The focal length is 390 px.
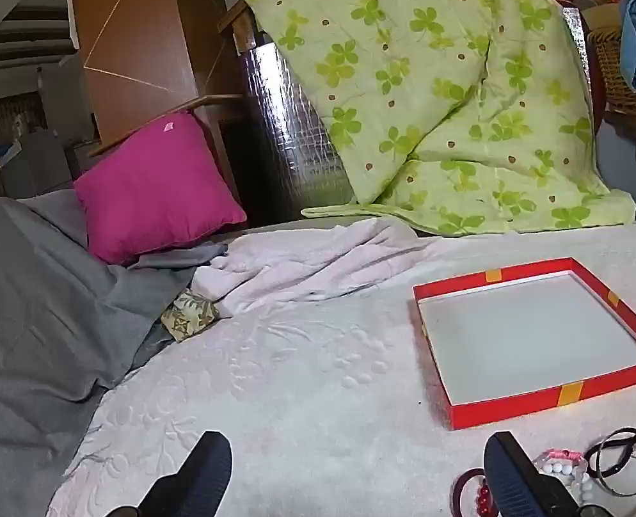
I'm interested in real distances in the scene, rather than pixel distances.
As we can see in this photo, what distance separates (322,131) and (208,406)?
35.40 inches

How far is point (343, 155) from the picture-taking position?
1073 millimetres

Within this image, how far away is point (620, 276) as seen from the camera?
1.633 ft

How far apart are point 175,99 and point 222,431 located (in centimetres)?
90.7

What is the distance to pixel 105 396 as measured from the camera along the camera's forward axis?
1.918ft

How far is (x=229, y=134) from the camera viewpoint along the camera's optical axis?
1.10 metres

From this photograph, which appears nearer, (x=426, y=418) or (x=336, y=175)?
(x=426, y=418)

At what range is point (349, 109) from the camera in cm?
105.3

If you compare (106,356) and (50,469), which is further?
(106,356)

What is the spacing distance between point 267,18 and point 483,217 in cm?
83.6

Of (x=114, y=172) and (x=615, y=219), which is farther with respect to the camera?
(x=114, y=172)

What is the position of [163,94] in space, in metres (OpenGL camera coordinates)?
(-0.437, 0.478, -0.987)

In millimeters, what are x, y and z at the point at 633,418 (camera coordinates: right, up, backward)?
(305, -140, -266)

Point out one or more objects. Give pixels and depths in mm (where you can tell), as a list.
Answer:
- shallow red box (554,403): 315 mm
- green clover quilt (439,67): 924 mm
- red bead bracelet (474,502)
- magenta cushion (157,185): 880 mm

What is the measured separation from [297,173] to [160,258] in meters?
0.54

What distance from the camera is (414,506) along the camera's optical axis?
27.1 centimetres

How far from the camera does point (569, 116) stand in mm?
882

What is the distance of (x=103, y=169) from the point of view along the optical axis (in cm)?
94.2
